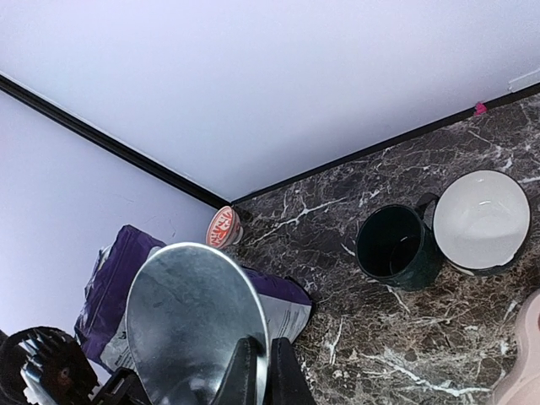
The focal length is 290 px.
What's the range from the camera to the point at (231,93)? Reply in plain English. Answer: Measured from the camera, the point at (231,93) is 0.499m away.
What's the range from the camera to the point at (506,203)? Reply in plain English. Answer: Measured from the camera, the point at (506,203) is 0.230m away.
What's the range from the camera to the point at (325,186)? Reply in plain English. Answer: Measured from the camera, the point at (325,186) is 0.559m away.
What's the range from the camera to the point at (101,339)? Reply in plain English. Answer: Measured from the camera, the point at (101,339) is 0.308m away.
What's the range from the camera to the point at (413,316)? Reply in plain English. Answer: Measured from the camera, the point at (413,316) is 0.307m away.
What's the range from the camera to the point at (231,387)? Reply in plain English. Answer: Measured from the camera, the point at (231,387) is 0.063m away.
